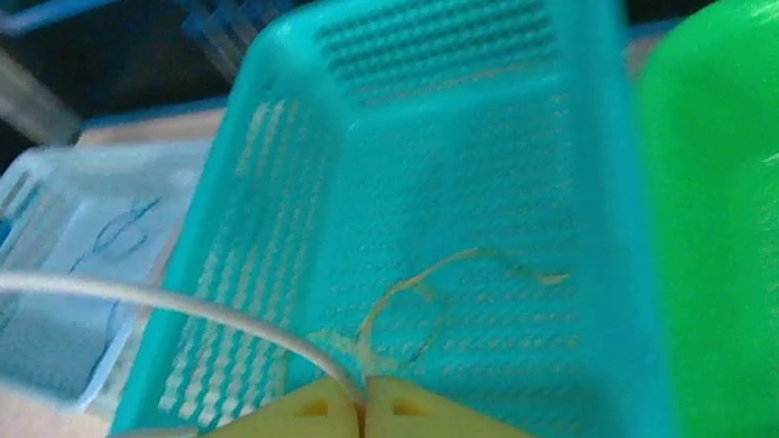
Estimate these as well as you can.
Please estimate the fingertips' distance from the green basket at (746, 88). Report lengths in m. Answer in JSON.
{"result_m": 0.310}

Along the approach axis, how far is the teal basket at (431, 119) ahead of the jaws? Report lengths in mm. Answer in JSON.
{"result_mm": 384}

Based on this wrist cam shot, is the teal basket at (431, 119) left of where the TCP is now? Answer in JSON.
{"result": false}

